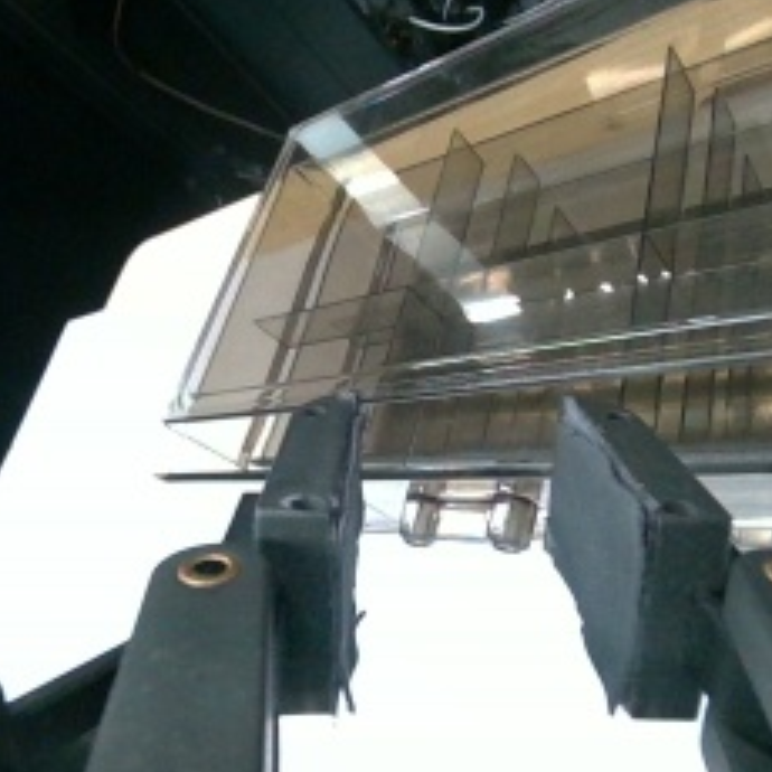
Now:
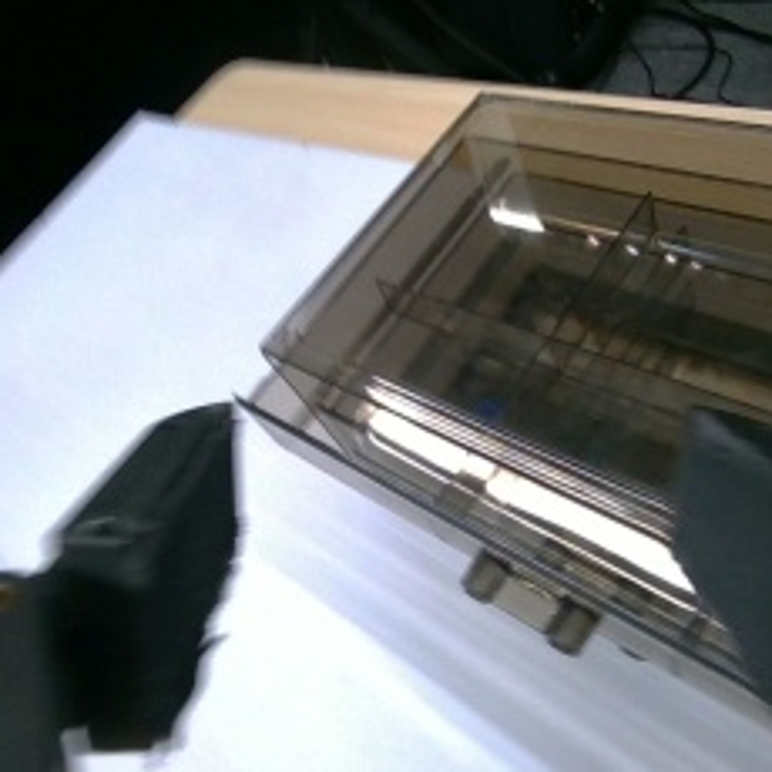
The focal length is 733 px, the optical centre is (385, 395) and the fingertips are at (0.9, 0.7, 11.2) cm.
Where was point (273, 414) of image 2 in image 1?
[195, 472]
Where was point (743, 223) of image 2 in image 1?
[562, 120]
